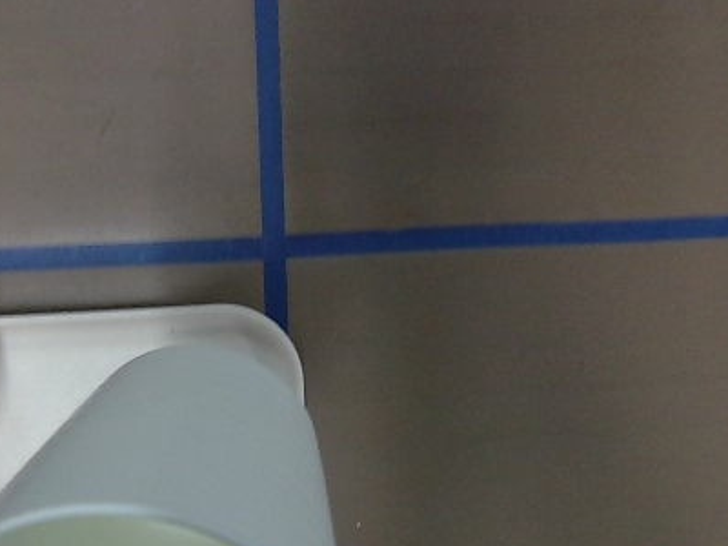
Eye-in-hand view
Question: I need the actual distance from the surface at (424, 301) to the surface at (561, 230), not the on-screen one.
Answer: 6.8 centimeters

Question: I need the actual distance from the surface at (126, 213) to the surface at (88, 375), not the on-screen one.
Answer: 7.1 centimeters

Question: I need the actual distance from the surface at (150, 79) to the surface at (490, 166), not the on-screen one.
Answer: 15.0 centimeters

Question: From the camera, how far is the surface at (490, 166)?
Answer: 37.9 centimeters

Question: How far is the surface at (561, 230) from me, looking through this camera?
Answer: 38.6 centimeters

